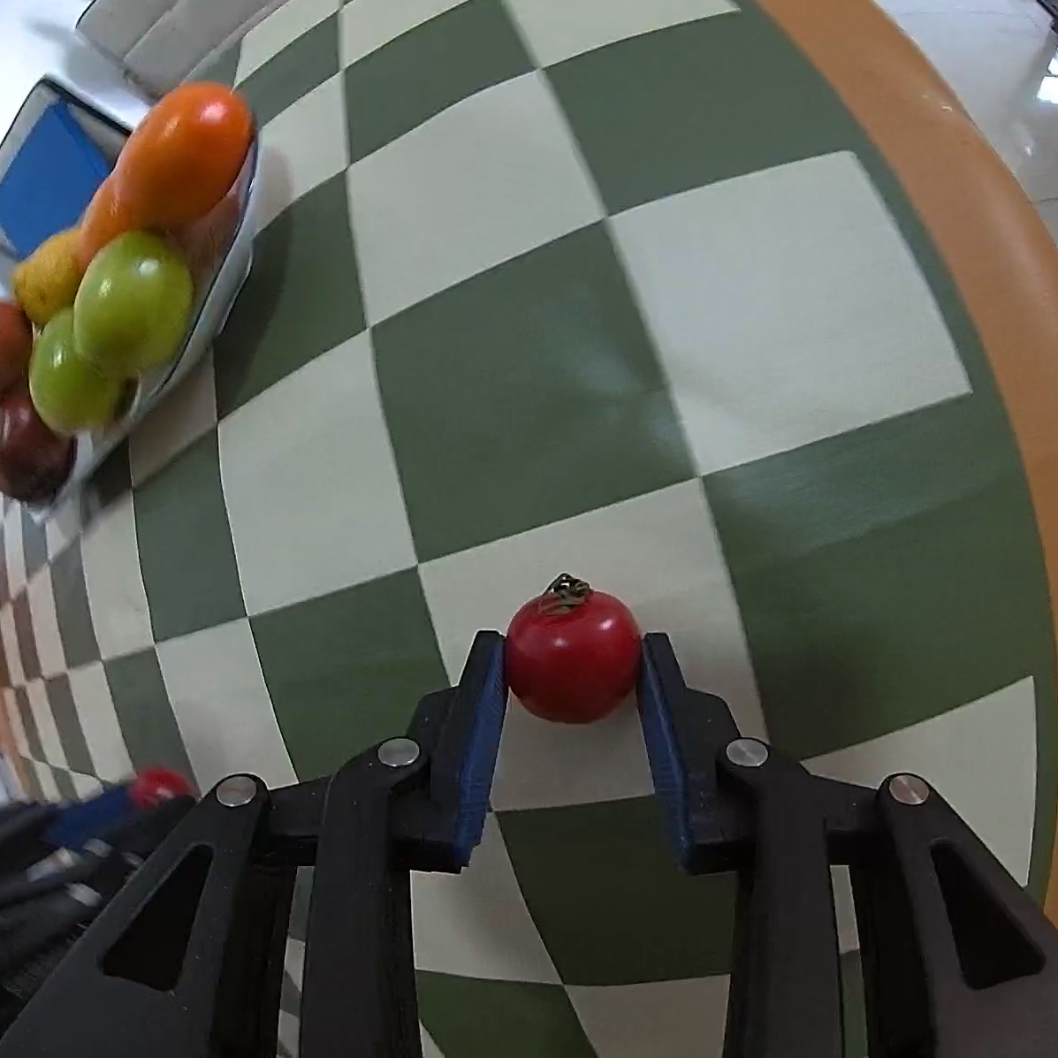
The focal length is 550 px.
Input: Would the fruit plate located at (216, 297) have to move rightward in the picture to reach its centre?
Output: Yes
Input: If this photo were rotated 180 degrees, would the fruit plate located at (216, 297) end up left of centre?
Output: No
